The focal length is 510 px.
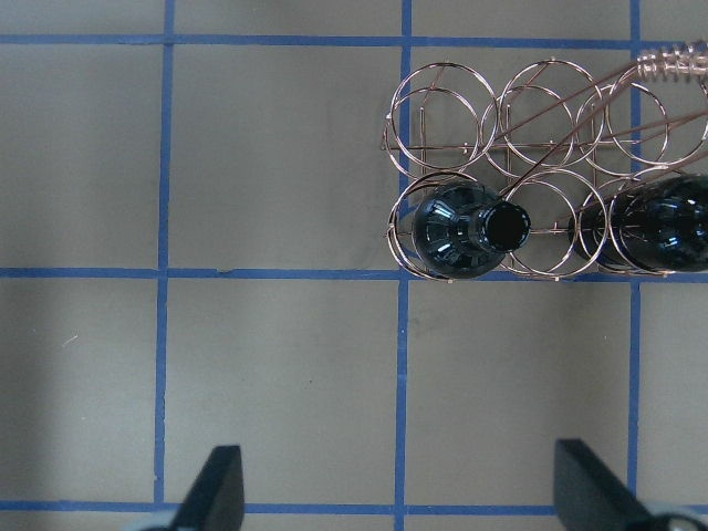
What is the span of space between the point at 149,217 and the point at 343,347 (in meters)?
0.238

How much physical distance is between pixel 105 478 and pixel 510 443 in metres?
0.415

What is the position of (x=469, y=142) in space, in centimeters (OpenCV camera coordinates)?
(11.2, -12.4, 52.5)

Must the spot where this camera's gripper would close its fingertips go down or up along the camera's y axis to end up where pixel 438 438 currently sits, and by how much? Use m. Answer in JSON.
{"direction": "down", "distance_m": 0.120}

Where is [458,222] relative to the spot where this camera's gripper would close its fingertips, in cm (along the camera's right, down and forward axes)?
(5.4, -8.6, 17.8)

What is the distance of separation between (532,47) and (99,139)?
0.454m

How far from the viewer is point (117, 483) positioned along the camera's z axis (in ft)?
1.703

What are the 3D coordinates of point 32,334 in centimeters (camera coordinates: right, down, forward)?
(-33.4, 7.4, 51.8)

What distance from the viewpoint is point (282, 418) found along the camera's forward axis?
20.52 inches

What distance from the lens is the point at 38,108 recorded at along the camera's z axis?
519mm

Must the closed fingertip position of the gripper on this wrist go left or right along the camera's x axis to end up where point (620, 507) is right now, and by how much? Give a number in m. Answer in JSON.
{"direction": "right", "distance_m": 0.046}

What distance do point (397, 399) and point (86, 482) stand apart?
12.92 inches

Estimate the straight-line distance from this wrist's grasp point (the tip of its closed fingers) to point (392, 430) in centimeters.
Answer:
38.0

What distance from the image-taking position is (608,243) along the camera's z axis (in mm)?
428

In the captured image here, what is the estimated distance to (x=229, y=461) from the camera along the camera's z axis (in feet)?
0.435

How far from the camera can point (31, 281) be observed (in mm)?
518

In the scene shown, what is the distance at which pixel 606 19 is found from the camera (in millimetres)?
526

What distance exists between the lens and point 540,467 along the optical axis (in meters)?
0.523

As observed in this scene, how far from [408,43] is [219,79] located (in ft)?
0.646

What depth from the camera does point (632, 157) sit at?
0.489 m

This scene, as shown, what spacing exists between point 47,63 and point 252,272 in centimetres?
30.0

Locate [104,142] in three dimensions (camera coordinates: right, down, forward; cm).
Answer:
(-26.1, -12.3, 52.0)
